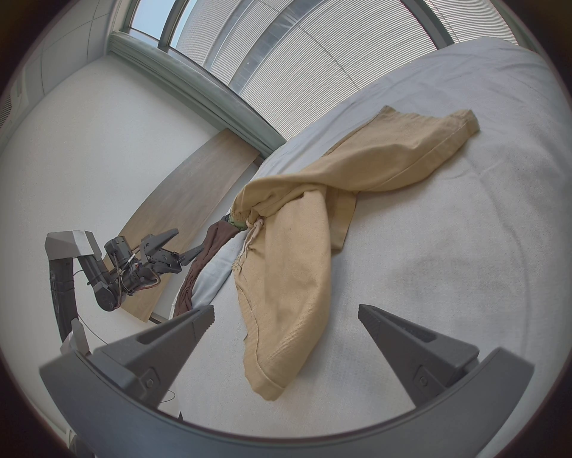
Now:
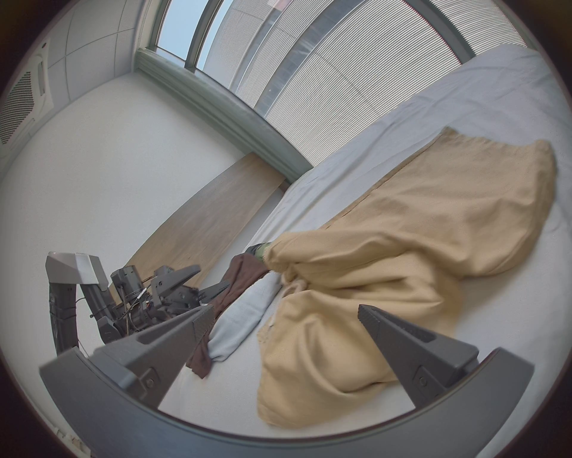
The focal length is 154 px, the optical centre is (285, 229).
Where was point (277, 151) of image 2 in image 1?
[251, 126]
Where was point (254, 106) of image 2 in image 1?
[228, 82]
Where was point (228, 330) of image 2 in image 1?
[207, 282]
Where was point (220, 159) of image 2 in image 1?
[194, 137]
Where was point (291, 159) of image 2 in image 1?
[265, 135]
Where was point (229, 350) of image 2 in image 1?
[208, 299]
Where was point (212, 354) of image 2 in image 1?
[195, 306]
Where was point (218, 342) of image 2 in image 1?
[199, 294]
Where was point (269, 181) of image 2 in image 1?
[243, 156]
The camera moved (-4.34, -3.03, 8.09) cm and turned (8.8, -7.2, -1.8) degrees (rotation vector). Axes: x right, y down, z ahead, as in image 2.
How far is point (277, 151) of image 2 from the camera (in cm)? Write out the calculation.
Same point in image 1: (251, 126)
Lens distortion: too large to triangulate
Depth by eye: about 115.2 cm
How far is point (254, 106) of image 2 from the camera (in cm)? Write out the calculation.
Same point in image 1: (228, 82)
Lens distortion: too large to triangulate
Depth by eye: about 108.8 cm
